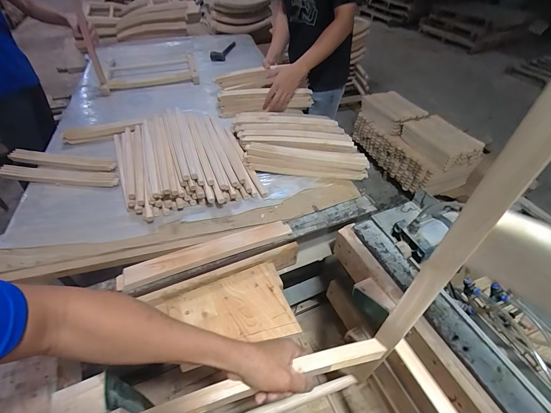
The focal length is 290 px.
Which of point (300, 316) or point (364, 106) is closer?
point (300, 316)

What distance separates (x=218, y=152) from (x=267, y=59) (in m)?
0.579

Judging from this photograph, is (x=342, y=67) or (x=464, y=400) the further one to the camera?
(x=342, y=67)

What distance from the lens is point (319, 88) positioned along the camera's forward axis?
1.347 metres

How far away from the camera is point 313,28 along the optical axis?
3.917 ft

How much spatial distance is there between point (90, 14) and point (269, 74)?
1593 millimetres

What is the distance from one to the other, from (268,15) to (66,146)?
1.481 meters

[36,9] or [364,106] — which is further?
[364,106]

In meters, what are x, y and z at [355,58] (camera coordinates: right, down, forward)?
(0.700, -1.297, 2.558)

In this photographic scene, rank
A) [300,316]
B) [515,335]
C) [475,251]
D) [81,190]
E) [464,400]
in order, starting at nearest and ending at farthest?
[475,251]
[464,400]
[515,335]
[81,190]
[300,316]

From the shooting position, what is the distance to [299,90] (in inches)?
46.49

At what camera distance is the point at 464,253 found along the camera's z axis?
0.314 meters

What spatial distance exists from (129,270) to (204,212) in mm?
274

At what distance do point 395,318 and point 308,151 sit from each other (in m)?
0.674

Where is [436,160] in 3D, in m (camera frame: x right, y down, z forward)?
(0.940, -0.268, 1.705)

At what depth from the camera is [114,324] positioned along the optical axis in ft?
1.138

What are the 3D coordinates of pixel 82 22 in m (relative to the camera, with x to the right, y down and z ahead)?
(-0.723, -0.689, 1.093)

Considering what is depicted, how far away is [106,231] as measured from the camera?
0.789 metres

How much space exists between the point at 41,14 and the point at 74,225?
3.225ft

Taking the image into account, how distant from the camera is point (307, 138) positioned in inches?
39.90

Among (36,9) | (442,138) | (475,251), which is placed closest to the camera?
(475,251)

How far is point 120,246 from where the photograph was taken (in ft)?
2.481

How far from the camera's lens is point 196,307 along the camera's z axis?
24.66 inches
